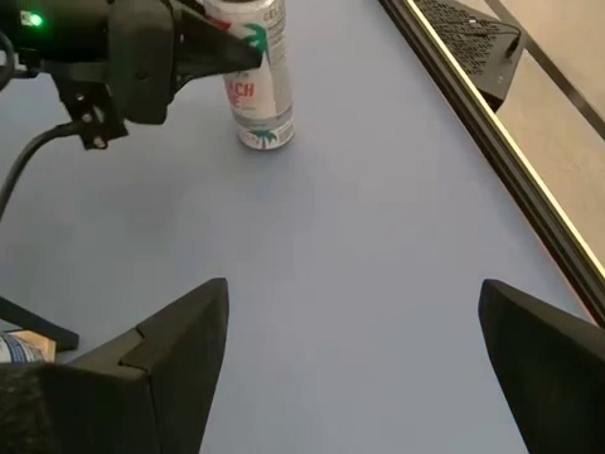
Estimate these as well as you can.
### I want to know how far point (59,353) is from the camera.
about 30 cm

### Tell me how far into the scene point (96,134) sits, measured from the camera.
about 31 cm

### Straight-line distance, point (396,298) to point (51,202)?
about 31 cm

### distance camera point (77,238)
about 35 cm

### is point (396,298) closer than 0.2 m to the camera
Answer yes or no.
no

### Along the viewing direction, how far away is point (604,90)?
about 173 cm

